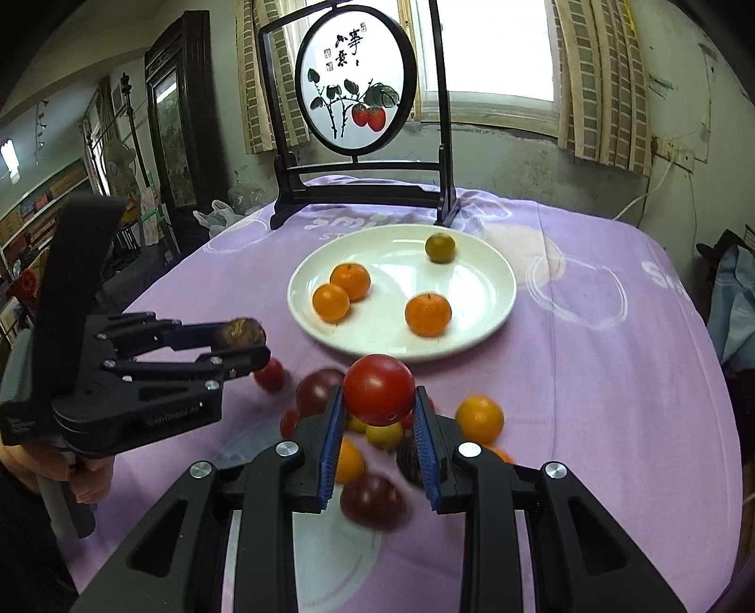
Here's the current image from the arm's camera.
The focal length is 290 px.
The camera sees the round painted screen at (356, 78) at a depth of 0.35 m.
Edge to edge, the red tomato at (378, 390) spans 0.03 m.
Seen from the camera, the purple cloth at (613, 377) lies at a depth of 0.21 m.
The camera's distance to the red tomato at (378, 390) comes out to 0.11 m.
